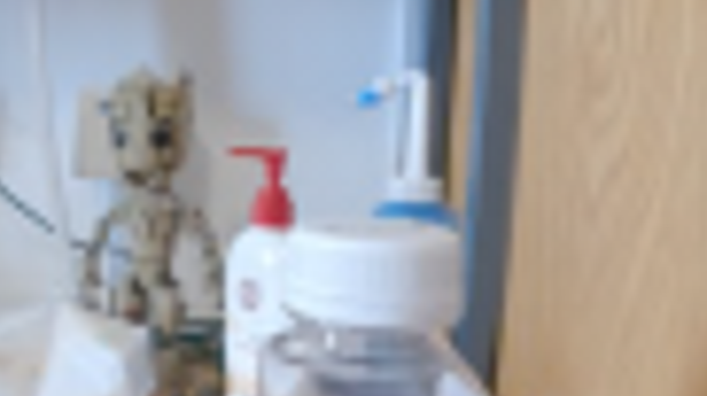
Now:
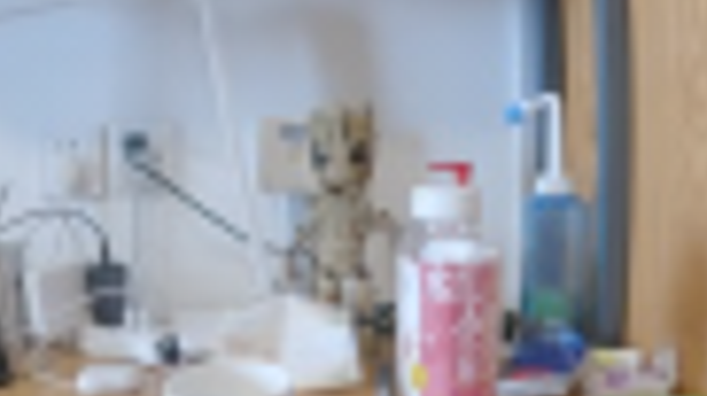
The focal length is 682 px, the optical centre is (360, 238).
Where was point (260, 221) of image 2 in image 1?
[69, 211]
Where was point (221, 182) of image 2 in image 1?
[33, 162]
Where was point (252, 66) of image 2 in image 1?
[85, 28]
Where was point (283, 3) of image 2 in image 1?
out of view
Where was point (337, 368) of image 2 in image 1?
out of view
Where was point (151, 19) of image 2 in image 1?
out of view
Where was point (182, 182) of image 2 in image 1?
out of view
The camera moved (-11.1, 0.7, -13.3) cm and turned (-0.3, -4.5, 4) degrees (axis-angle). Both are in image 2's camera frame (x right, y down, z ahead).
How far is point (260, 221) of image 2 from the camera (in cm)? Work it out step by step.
Match in image 1: (69, 211)
Lens distortion: too large to triangulate
Depth by eye ~ 77.4 cm
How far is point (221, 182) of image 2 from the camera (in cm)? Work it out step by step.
Match in image 1: (33, 162)
Lens distortion: too large to triangulate
Depth by eye ~ 77.8 cm
